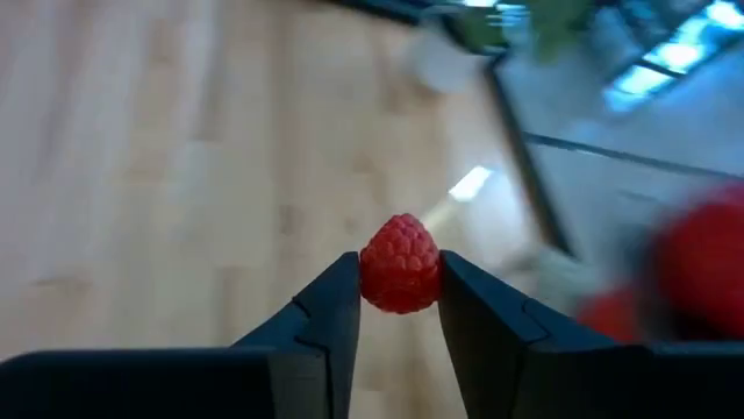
**In the real world, how wide is the raspberry at 401,269?**
around 21 millimeters

**For this image, determine the depth of the raspberry at 401,269.**
around 97 millimeters

